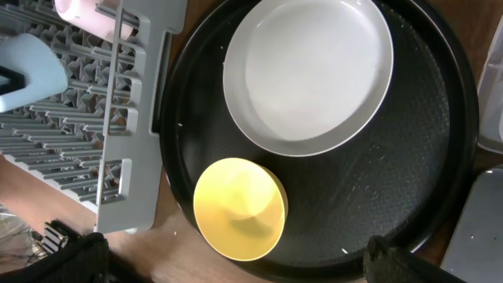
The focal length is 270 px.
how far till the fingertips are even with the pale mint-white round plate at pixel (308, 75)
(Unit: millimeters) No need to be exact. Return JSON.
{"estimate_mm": 244}
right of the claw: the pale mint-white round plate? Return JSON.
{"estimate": true}
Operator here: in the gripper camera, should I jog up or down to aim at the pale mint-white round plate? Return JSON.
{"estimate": "up"}
